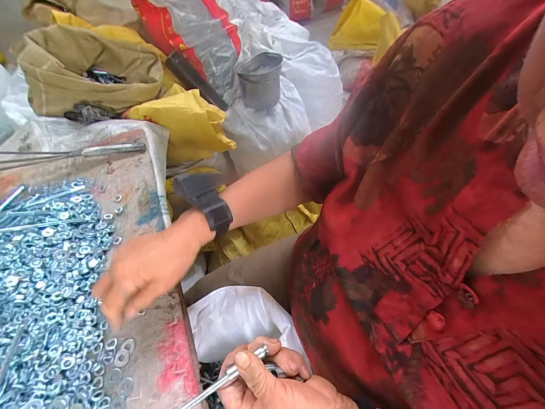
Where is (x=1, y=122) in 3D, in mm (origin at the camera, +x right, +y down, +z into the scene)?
(-968, -292, 859)

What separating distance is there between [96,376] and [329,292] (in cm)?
30.7

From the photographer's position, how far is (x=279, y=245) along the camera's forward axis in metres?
0.54

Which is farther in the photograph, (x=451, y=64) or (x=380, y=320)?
(x=380, y=320)

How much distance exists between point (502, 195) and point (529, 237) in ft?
0.09

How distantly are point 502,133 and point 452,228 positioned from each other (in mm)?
68

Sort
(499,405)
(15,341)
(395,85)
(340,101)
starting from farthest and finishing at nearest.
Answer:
(340,101) → (15,341) → (395,85) → (499,405)

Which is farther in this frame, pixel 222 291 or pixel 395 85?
pixel 222 291

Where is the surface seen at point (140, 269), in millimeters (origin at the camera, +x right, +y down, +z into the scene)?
(-146, 72, 266)

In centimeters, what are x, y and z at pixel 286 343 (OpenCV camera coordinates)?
(2.3, 22.3, 38.5)

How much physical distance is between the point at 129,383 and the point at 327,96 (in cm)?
114.6

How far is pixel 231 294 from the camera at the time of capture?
0.42 metres

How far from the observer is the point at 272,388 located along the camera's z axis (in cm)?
23.0

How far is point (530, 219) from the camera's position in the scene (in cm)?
14.3

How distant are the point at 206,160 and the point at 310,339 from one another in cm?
60.4

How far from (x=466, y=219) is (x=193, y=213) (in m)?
0.28

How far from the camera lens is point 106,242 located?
39.0 centimetres

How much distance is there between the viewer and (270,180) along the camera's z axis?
353 mm

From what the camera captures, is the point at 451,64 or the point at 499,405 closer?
the point at 499,405

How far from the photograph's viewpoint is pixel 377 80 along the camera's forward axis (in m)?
0.23

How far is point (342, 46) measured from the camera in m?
1.57

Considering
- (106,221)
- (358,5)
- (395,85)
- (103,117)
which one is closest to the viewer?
(395,85)

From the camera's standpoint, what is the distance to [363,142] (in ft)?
0.81
